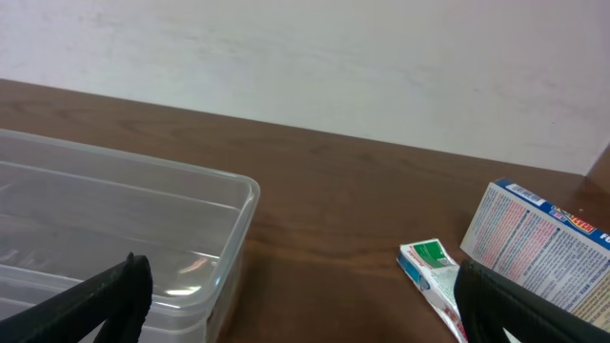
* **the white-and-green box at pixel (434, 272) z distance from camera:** 29.6 centimetres
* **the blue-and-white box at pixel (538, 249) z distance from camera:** 28.6 centimetres
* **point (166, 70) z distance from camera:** 57.6 centimetres
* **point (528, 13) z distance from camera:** 48.4 centimetres
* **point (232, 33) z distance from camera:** 52.7 centimetres
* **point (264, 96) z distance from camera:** 57.7 centimetres
